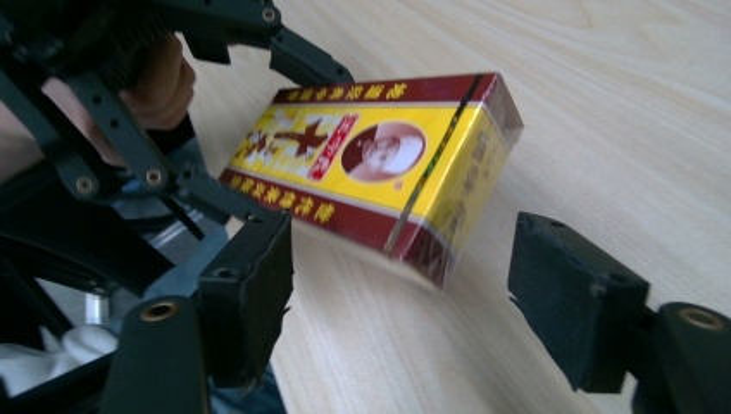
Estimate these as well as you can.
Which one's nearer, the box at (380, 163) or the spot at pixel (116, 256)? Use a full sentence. From the camera's viewpoint, the closer of the box at (380, 163) and the spot at pixel (116, 256) is the box at (380, 163).
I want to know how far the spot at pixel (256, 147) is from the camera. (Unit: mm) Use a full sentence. The spot at pixel (256, 147) sits 169 mm from the camera.
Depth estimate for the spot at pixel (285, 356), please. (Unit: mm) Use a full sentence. The spot at pixel (285, 356) is at a depth of 179 mm.
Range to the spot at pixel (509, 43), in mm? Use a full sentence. The spot at pixel (509, 43) lies at roughly 219 mm from the camera.
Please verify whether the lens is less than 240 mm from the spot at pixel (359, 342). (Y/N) Y.
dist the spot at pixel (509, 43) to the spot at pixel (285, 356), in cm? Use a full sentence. Measured in 3D, the distance from the spot at pixel (509, 43) to the spot at pixel (285, 356) is 21 cm.
